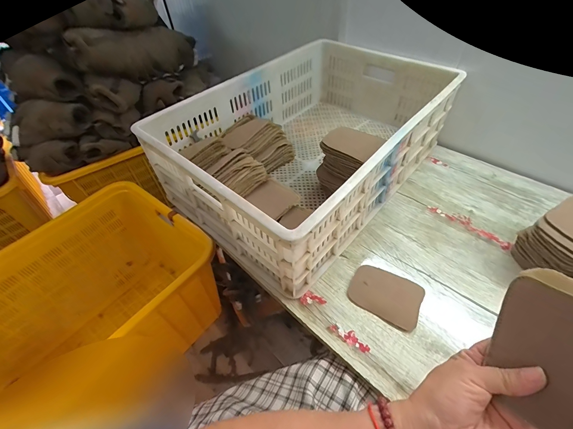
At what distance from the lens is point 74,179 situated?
1.180 metres

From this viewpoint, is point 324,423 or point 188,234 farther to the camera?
point 188,234

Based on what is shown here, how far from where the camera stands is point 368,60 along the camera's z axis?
78.8 centimetres

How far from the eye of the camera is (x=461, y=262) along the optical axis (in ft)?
1.711

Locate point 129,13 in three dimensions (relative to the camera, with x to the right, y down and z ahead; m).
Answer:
(-0.580, -0.742, 1.042)

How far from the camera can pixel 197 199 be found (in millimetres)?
555

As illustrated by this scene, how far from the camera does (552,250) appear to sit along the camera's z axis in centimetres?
44.1

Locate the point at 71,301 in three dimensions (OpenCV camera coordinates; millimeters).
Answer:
(-790, 321, 1041)

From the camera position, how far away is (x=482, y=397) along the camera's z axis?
9.44 inches

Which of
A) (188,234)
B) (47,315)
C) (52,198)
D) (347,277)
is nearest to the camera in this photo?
(347,277)

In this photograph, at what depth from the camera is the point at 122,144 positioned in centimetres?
125.2

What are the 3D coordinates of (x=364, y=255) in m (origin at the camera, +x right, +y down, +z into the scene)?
(0.151, 0.079, 0.547)

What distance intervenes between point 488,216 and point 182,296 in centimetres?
76.3

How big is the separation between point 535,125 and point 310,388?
76.5 centimetres

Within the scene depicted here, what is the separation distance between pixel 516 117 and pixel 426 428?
2.426 feet

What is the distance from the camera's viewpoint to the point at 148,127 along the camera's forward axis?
557 millimetres

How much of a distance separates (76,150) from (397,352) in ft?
4.388

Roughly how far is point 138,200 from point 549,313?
116.3 centimetres

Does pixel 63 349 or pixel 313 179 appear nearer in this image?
pixel 313 179

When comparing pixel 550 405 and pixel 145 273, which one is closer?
pixel 550 405

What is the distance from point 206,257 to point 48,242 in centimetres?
61.3

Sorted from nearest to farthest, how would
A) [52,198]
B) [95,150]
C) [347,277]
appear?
[347,277] < [95,150] < [52,198]

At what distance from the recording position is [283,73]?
0.787 metres
